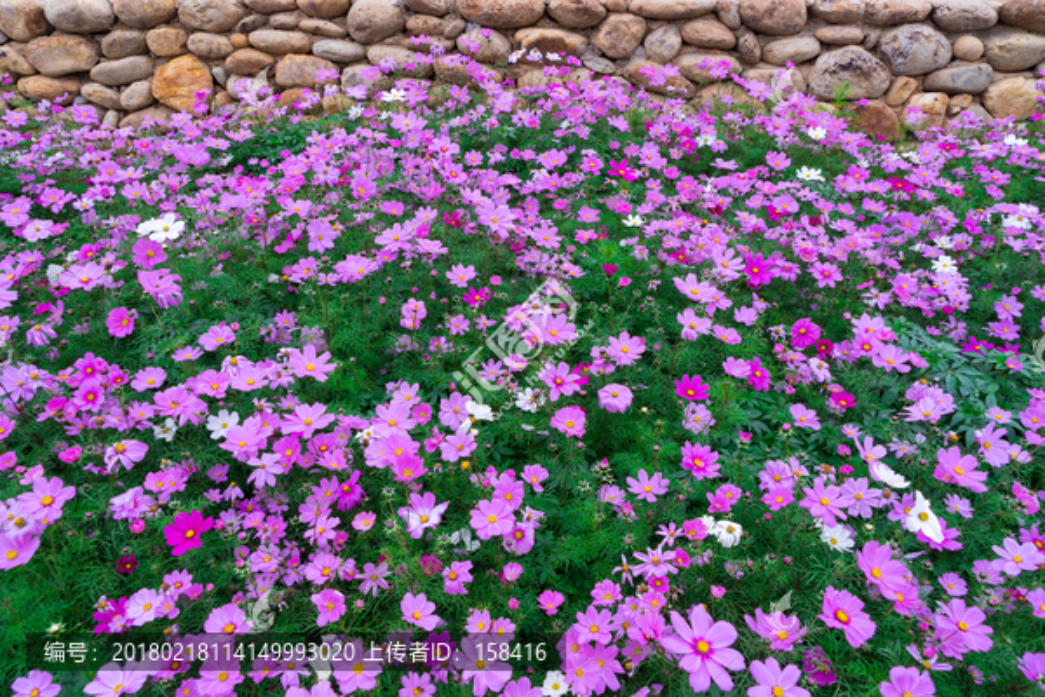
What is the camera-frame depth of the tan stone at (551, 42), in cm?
192.7
